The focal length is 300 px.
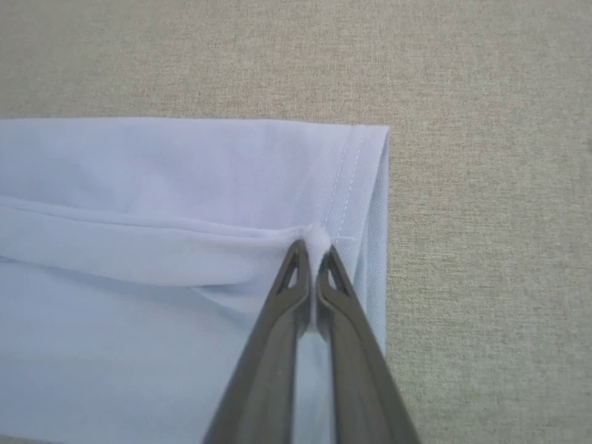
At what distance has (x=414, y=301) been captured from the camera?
137 millimetres

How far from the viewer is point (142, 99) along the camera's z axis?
0.618ft

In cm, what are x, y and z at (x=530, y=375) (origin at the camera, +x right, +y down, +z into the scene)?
(10.0, 6.6, 12.5)

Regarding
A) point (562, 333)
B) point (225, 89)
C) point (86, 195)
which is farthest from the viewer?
point (225, 89)

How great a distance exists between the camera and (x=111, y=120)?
17.5 cm

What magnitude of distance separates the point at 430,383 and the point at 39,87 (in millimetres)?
294

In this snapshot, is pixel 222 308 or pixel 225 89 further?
pixel 225 89

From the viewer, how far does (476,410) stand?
124mm

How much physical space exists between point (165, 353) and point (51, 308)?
64 millimetres

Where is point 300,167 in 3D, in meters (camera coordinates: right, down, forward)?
(0.002, -0.027, 0.151)

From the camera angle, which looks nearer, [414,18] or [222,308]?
[222,308]

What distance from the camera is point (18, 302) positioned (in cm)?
15.1

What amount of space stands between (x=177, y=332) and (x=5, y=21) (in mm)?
306

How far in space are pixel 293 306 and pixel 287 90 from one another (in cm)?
14.0

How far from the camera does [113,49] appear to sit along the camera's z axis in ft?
0.680

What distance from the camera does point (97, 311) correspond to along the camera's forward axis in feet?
0.482

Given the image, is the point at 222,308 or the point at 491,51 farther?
the point at 491,51

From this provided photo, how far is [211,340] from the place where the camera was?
13.9 cm

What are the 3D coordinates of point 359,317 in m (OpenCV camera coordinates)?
(0.015, 0.023, 0.072)

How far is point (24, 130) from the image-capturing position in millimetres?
176

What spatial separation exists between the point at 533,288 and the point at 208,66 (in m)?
0.214

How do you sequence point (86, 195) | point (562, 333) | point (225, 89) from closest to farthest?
point (562, 333) → point (86, 195) → point (225, 89)
